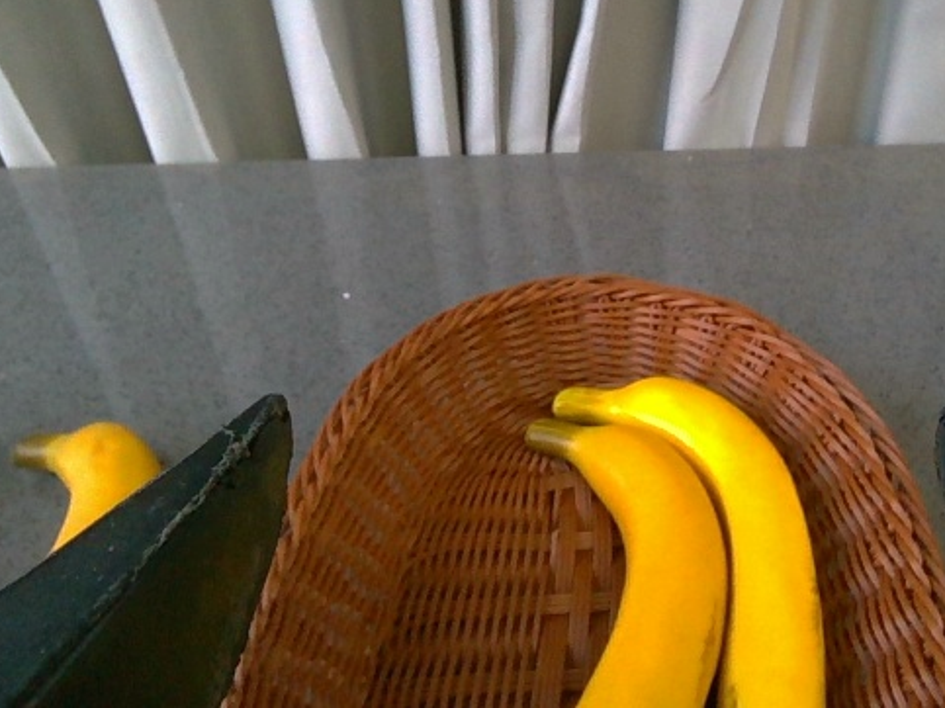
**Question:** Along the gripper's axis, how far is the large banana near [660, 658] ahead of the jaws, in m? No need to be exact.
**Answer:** 0.07 m

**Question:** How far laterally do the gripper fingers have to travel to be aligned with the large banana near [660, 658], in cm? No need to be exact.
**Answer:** right: 3 cm

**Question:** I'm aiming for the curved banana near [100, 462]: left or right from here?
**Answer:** left

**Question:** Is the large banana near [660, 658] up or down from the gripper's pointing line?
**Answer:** down

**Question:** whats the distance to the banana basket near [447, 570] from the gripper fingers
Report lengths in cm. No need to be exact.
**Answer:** 26 cm

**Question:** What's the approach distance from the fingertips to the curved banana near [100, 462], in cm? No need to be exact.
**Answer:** 18 cm

